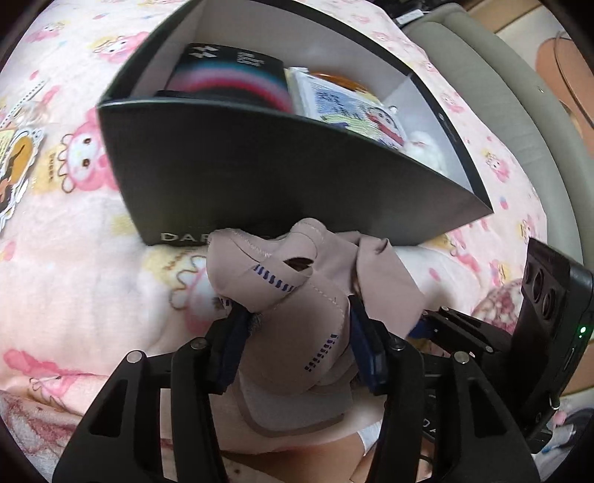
**Question:** Can you tell how far the surface at x=351, y=279 is from the camera? Measure in m.
**Answer:** Seen from the camera, the surface at x=351, y=279 lies at a depth of 0.138 m.

**Question:** How far from the camera would you say the surface at x=152, y=137 is? Measure in m.
**Answer:** Seen from the camera, the surface at x=152, y=137 lies at a depth of 0.061 m.

**Question:** The surface at x=269, y=177: less than 0.2 m from camera?
**Answer:** yes

**Question:** The crumpled beige fabric garment at x=297, y=319 is how far from the camera? Measure in m.
**Answer:** From the look of it, the crumpled beige fabric garment at x=297, y=319 is 0.109 m from the camera.

**Question:** Give an estimate of the distance between the surface at x=351, y=279 and the crumpled beige fabric garment at x=297, y=319. Measure in m.
**Answer:** In the real scene, the surface at x=351, y=279 and the crumpled beige fabric garment at x=297, y=319 are separated by 0.047 m, point to point.

**Question:** Guess how far the surface at x=215, y=58 is from the lens. Measure in m.
**Answer:** The surface at x=215, y=58 sits 0.154 m from the camera.

**Question:** What's the camera's distance to the surface at x=266, y=372? Measure in m.
**Answer:** The photo places the surface at x=266, y=372 at a depth of 0.113 m.

**Question:** between the surface at x=300, y=333 and the surface at x=408, y=73 which is further from camera
**Answer:** Between the surface at x=408, y=73 and the surface at x=300, y=333, the one that lies farther from the camera is the surface at x=408, y=73.

